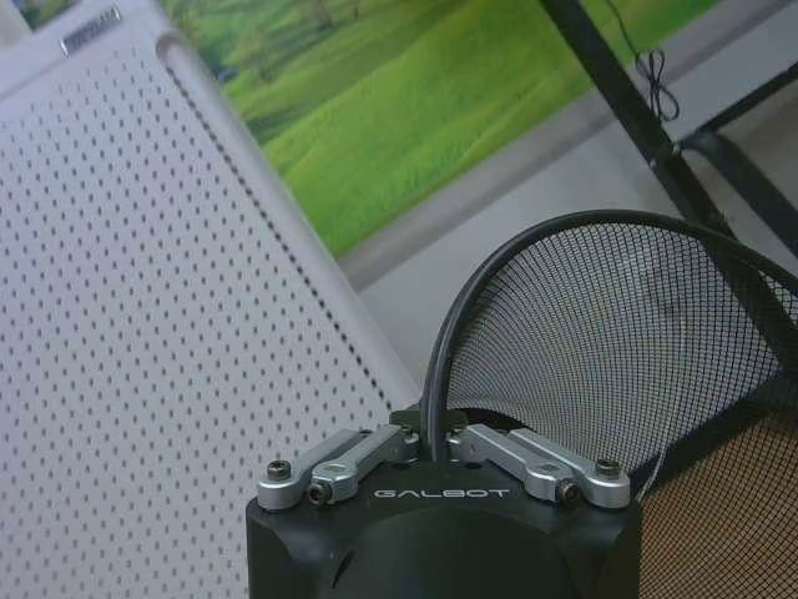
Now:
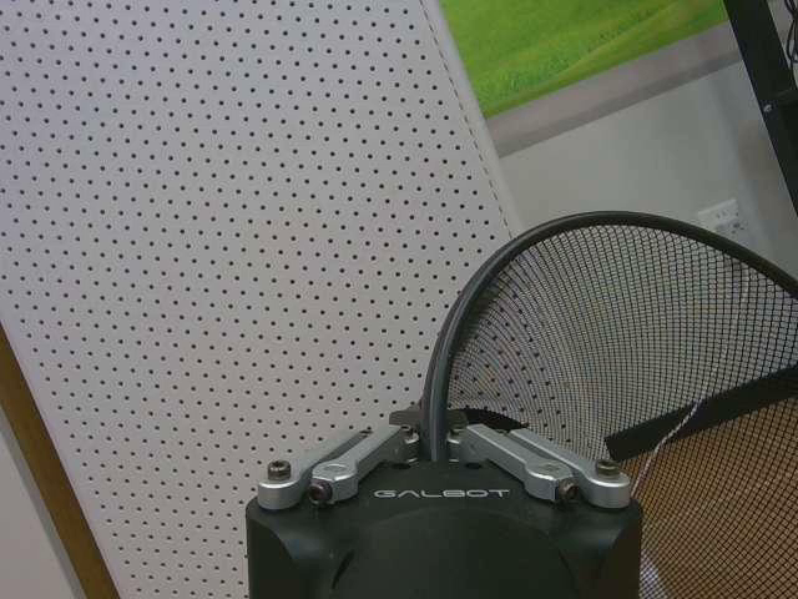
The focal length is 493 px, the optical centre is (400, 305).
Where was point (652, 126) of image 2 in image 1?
[556, 191]
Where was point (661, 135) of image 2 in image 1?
[567, 198]
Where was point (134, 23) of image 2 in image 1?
out of view
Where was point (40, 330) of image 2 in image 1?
out of view
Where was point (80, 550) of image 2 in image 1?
out of view
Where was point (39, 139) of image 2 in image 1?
out of view
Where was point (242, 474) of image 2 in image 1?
out of view
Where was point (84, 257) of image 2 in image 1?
out of view
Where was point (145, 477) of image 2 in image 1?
out of view
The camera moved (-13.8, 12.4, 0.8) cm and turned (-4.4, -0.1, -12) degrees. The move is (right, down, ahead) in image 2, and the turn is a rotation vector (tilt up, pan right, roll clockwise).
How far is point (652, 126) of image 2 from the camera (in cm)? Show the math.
Match in image 1: (556, 191)
Lens distortion: small
Without the rotation = (556, 191) rotated by (4.4, 0.1, 12) degrees = (584, 187)
Shift in x = 584 - 652 = -68 px
Pixels from centre = 584 - 400 = 184 px
Depth = (focal length · move right - pixels from centre · move ahead) / shift = (493 · (-13.8) - 184 · 0.8) / (-68) = (-6803.4 - 147.2) / (-68) = -6950.6 / (-68) = 102.2 cm
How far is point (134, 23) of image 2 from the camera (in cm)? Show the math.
Match in image 1: out of view, so can't triangulate
Estimated depth ≈ 46.8 cm
